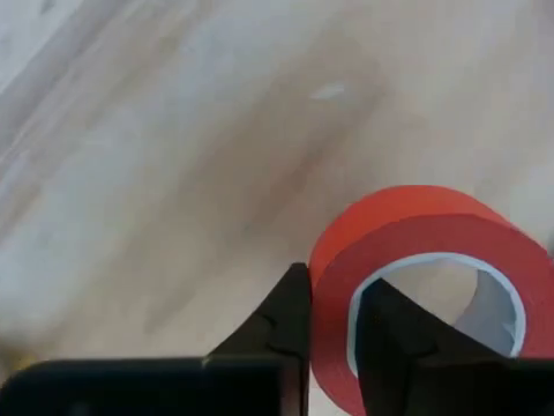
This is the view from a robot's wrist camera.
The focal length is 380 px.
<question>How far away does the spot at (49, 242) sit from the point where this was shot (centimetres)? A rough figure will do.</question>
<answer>11 cm</answer>
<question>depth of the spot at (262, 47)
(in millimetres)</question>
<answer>106 mm</answer>
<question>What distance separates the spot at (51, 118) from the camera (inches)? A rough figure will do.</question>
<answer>4 in</answer>
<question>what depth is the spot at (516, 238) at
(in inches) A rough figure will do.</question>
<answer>3 in</answer>
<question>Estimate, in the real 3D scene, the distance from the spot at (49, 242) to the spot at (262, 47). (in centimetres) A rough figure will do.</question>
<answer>8 cm</answer>
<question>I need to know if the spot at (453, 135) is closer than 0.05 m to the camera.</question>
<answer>No</answer>
